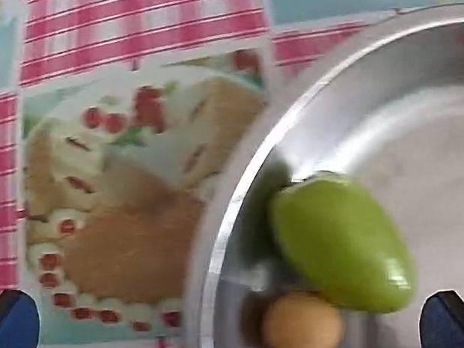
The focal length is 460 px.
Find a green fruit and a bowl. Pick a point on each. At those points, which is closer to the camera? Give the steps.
Green fruit: pixel (330, 229), depth ≈ 13.8 cm
Bowl: pixel (408, 107), depth ≈ 17.3 cm
Comparison: 13.8 < 17.3
Answer: green fruit
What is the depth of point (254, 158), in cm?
14.8
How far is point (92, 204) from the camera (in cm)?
18.5
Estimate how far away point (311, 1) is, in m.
0.201
